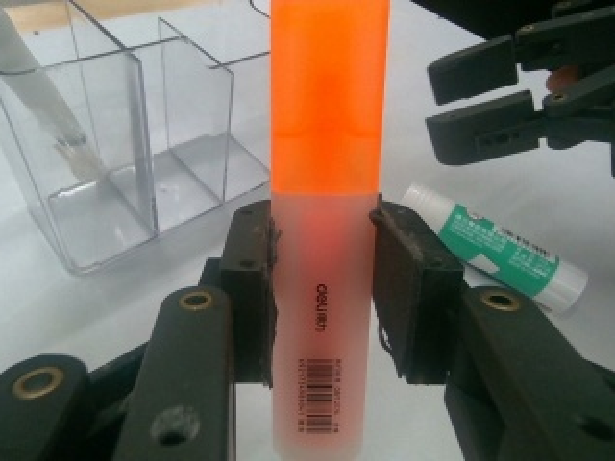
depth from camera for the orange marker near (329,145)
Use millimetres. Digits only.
88
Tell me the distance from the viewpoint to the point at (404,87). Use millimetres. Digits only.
366
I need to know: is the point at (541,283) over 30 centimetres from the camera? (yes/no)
no
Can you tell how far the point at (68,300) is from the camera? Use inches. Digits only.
6.9
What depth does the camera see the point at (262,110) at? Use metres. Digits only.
0.198
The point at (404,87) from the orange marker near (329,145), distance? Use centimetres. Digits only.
30.7
